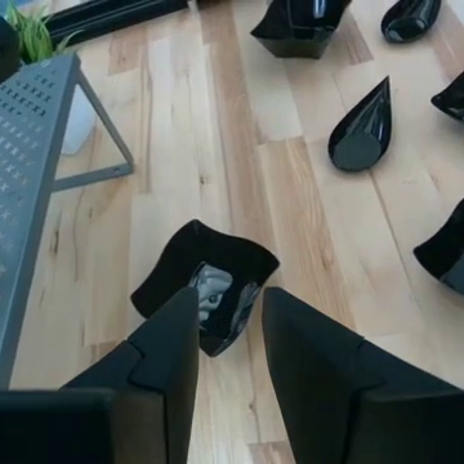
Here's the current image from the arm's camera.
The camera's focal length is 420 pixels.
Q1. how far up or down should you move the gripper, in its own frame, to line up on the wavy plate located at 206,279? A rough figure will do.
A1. 9 centimeters down

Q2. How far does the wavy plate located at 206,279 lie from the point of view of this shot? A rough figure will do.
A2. Approx. 34 centimeters

